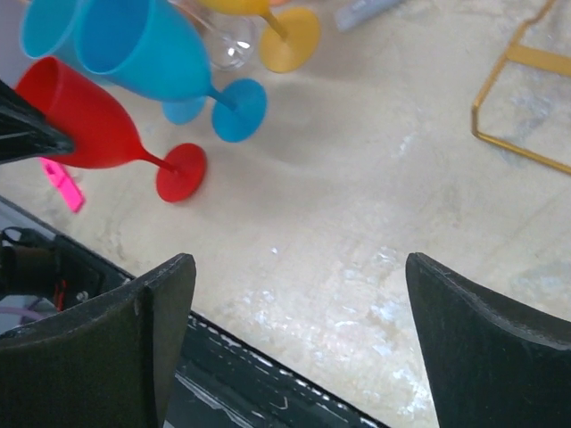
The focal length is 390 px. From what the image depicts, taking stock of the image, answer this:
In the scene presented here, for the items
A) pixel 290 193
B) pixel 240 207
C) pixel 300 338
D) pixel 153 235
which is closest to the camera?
pixel 300 338

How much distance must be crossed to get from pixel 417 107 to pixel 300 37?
0.155 metres

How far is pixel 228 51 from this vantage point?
0.465 m

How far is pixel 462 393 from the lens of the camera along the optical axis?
0.096 meters

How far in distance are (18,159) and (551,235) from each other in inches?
16.04

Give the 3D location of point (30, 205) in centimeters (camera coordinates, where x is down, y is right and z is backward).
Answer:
(-1.3, -39.7, -62.0)

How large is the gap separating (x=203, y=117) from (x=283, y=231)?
18.1 cm

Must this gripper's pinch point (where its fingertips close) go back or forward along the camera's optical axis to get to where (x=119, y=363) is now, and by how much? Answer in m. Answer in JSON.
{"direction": "back", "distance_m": 0.059}

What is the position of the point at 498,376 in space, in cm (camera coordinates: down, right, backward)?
(3.4, 4.4, -7.8)

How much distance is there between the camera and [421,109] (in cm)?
33.9

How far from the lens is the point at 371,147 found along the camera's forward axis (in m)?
0.357

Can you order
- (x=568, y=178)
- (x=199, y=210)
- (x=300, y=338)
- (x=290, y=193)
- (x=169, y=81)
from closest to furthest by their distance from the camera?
(x=568, y=178), (x=169, y=81), (x=300, y=338), (x=290, y=193), (x=199, y=210)

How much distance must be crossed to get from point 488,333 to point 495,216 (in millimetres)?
248

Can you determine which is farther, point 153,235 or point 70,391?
point 153,235

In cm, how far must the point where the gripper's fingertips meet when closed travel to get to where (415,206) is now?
21.0

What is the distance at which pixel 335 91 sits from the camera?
385 millimetres

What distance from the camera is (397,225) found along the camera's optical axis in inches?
13.15

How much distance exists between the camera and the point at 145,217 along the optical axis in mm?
490

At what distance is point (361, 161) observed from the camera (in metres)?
0.360

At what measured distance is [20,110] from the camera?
0.285m

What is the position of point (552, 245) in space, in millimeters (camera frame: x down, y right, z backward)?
(23, 197, -274)

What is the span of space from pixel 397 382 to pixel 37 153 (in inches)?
13.44

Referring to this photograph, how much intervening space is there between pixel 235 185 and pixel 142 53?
173mm

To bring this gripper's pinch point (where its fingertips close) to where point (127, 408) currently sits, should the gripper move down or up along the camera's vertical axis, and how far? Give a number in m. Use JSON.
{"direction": "down", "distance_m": 0.029}

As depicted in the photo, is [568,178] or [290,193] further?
[290,193]

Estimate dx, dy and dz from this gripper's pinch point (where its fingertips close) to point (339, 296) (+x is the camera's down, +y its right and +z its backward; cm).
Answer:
(5.7, 4.4, -20.0)

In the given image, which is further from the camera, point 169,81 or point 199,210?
point 199,210
